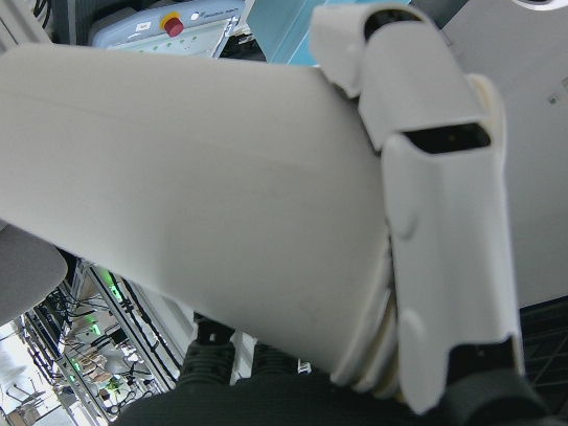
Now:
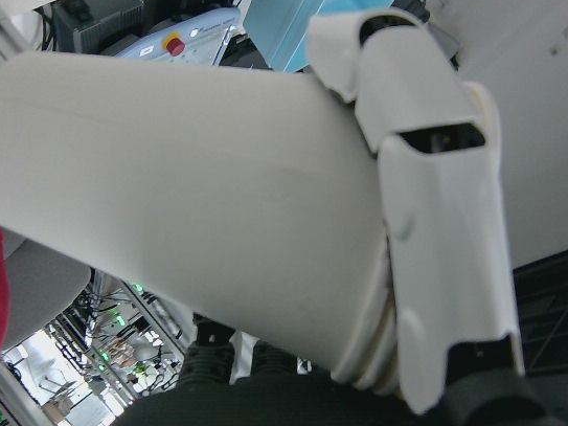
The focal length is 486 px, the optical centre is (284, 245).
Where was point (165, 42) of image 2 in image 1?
[164, 20]
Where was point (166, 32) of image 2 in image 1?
[166, 10]
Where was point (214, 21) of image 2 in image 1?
[217, 8]
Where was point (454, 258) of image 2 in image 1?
moved
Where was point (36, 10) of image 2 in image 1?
out of view
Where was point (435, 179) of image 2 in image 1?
moved
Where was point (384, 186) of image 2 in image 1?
moved
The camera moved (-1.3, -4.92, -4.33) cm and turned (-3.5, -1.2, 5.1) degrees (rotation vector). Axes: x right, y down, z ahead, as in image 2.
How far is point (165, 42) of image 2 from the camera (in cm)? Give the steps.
Match in image 1: (164, 20)
Lens distortion: small
Without the rotation = (164, 20) rotated by (3.5, 1.2, -5.1) degrees = (150, -4)
Shift in y = -4 - 42 = -46 px
Pixels from centre = -4 - 245 = -249 px
Depth = (focal length · move down - pixels from centre · move ahead) / shift = (486 · (-4.92) - (-249) · (-4.33)) / (-46) = (-2391.12 - 1078.17) / (-46) = -3469.29 / (-46) = 75.4 cm
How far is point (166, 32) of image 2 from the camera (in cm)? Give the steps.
Match in image 1: (166, 10)
Lens distortion: small
Without the rotation = (166, 10) rotated by (3.5, 1.2, -5.1) degrees = (151, -15)
Shift in y = -15 - 32 = -47 px
Pixels from centre = -15 - 245 = -260 px
Depth = (focal length · move down - pixels from centre · move ahead) / shift = (486 · (-4.92) - (-260) · (-4.33)) / (-47) = (-2391.12 - 1125.8) / (-47) = -3516.92 / (-47) = 74.8 cm
